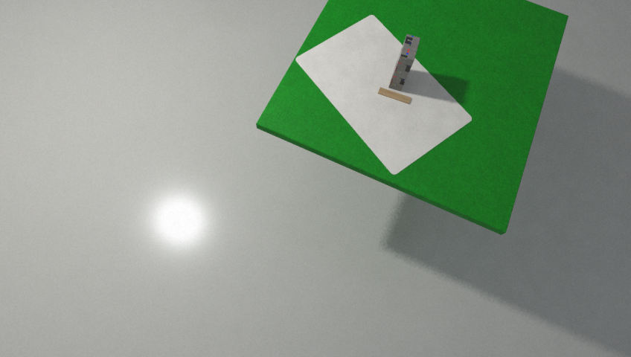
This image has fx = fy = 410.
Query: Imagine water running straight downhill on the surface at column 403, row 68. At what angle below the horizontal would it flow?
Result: 90 deg
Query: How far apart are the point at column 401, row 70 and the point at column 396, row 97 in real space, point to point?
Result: 0.09 m
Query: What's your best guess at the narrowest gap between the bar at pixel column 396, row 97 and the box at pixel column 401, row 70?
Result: 0.01 m
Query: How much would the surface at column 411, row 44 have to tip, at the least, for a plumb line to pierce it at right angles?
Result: 0 deg
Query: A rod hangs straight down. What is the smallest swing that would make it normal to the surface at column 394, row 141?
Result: 0 deg
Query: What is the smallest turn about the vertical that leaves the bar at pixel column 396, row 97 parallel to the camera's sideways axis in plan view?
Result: 20 deg
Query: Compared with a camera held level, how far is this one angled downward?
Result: 69 deg
